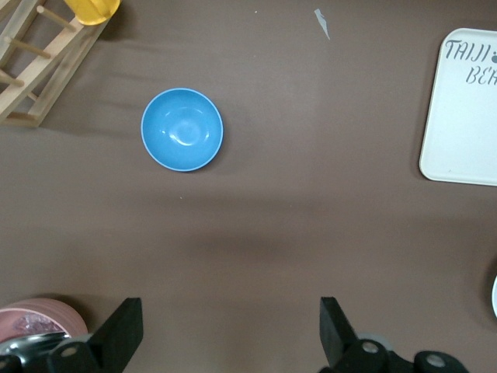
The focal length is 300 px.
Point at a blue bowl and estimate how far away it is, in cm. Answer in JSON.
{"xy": [182, 129], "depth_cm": 53.3}
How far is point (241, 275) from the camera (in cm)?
59.6
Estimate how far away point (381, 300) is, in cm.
61.0
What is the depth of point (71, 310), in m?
0.568
